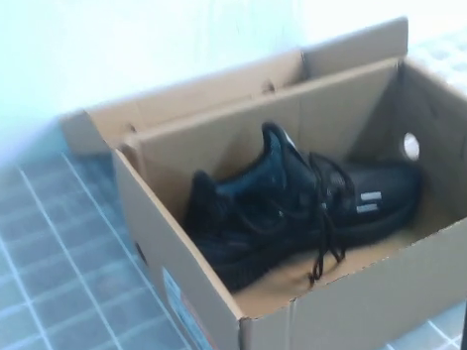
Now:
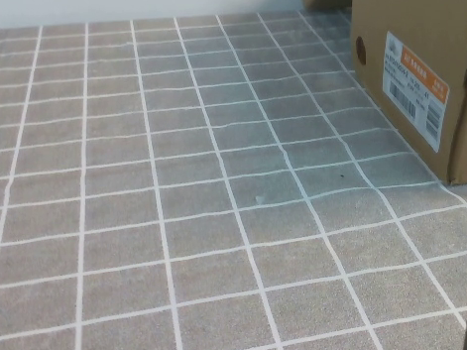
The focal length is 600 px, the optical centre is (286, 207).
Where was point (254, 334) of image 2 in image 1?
out of view
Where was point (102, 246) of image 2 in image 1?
out of view
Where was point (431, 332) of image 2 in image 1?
out of view
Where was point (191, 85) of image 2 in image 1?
out of view
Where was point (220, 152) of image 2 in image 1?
out of view
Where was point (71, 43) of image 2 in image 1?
out of view
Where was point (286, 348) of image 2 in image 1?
out of view
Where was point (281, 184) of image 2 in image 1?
out of view
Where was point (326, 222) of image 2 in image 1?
out of view
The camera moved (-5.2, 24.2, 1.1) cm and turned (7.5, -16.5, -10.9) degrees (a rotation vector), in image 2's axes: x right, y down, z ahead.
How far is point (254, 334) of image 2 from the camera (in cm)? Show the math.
Match in image 1: out of view, so can't triangulate
Depth by eye ≈ 30.9 cm
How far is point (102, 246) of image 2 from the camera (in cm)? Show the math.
Match in image 1: out of view, so can't triangulate
Depth by eye ≈ 36.6 cm
